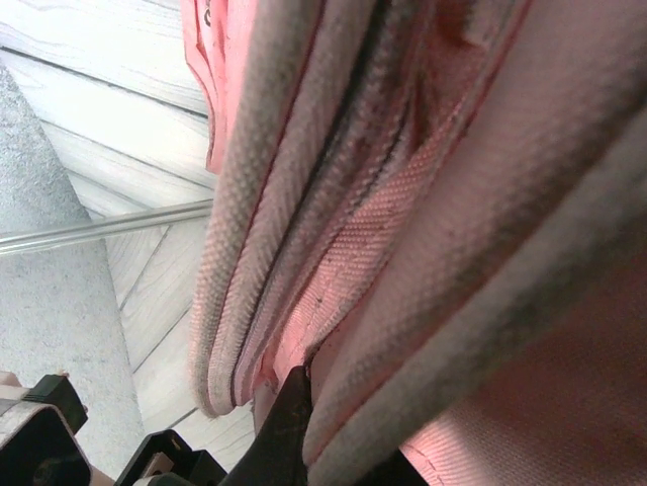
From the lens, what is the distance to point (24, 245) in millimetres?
751

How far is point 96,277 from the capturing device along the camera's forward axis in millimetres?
772

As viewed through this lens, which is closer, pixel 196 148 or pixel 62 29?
pixel 62 29

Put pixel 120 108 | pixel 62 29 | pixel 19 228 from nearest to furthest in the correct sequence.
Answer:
pixel 62 29, pixel 120 108, pixel 19 228

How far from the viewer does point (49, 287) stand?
742 mm

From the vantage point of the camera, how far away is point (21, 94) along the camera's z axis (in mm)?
505

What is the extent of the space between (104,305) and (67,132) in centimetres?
34.0

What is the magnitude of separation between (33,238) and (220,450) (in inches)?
21.17

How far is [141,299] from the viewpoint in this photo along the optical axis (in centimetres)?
78.1

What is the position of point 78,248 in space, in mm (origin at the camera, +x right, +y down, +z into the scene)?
(-492, 12, 782)

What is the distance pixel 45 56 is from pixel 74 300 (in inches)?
17.97

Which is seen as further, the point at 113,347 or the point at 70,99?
the point at 113,347

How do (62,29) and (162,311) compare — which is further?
(162,311)

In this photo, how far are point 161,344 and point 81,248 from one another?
9.93 inches

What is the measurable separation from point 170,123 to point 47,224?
35.3 cm

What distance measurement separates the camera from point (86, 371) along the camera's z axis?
0.717m

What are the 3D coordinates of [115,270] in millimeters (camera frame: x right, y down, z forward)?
(-419, 57, 786)

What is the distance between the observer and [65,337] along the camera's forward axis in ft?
2.361

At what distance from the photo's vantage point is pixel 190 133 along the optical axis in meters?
0.650

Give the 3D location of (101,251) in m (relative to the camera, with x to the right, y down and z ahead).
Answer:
(-0.452, 0.019, 0.793)

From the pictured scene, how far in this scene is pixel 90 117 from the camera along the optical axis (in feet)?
1.864

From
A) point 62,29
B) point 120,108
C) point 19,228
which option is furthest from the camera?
point 19,228

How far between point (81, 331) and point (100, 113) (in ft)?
1.345
